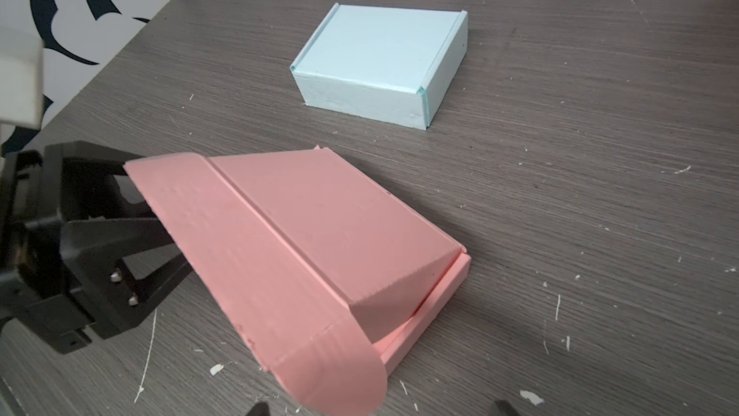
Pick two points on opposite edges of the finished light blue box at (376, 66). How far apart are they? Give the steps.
True size ≈ 11.1 cm
Edges: (365, 117), (389, 8)
Size in pixels = sqrt((389 - 365)^2 + (117 - 8)^2) = 112 px
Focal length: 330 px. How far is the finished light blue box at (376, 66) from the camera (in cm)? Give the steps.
Depth = focal length * true size / size in pixels = 330 * 11.1 / 112 = 32.7 cm
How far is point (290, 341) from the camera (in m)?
0.118
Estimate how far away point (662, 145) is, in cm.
24.9
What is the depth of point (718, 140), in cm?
24.0
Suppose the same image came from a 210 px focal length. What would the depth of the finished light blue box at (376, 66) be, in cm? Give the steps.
Depth = focal length * true size / size in pixels = 210 * 11.1 / 112 = 20.8 cm
